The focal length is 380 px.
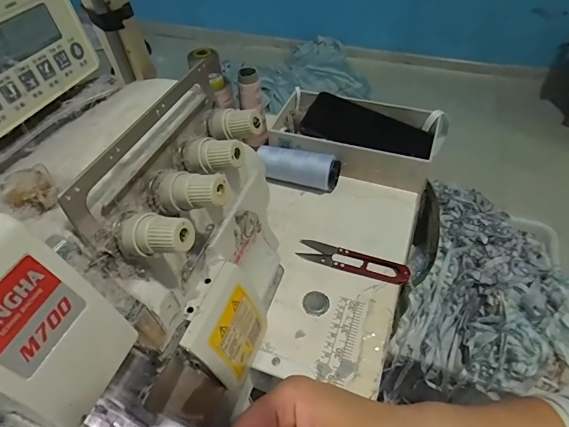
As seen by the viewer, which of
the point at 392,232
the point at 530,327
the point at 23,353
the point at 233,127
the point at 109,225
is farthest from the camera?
the point at 530,327

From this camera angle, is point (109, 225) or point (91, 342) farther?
point (109, 225)

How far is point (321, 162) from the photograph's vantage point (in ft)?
1.556

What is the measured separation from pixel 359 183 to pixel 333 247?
11.0cm

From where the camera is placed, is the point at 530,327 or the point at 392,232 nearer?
the point at 392,232

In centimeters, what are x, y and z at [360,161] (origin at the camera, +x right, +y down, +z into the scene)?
(9.7, -6.7, 48.6)

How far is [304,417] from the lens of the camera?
0.227 m

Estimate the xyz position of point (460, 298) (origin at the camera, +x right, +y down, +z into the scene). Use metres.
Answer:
(0.364, 0.176, 0.792)

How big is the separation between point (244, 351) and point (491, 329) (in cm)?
61.4

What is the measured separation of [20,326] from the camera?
0.136 m

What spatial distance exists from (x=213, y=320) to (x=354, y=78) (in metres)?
2.185

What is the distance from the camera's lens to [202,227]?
0.863ft

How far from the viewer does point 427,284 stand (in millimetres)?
812

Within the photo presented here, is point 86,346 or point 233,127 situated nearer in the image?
point 86,346

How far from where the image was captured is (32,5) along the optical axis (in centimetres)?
22.4

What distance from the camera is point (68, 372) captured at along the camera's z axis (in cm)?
15.2

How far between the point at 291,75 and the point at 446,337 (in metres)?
1.787

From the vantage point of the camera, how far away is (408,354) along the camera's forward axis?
0.783 m

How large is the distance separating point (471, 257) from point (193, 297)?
0.714m

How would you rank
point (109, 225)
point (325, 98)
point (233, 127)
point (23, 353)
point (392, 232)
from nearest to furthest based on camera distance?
point (23, 353)
point (109, 225)
point (233, 127)
point (392, 232)
point (325, 98)

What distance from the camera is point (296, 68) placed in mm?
2222

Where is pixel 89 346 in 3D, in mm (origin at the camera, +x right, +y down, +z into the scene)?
(-81, 55, 159)

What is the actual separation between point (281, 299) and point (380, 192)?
19.4 cm
